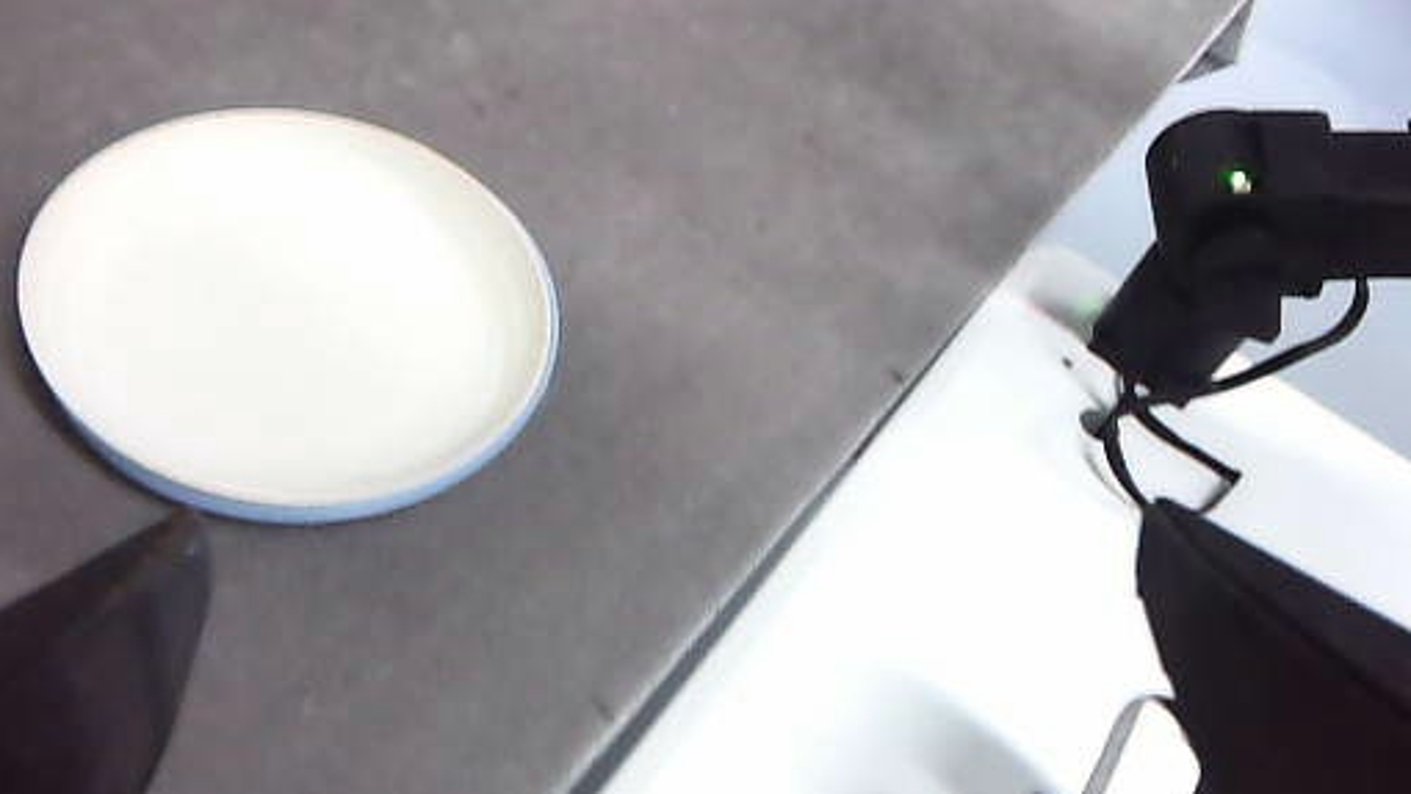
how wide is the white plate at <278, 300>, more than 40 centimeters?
no
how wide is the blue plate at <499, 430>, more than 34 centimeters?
no
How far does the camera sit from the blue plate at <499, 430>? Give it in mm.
507 millimeters
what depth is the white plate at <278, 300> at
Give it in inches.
20.9 inches
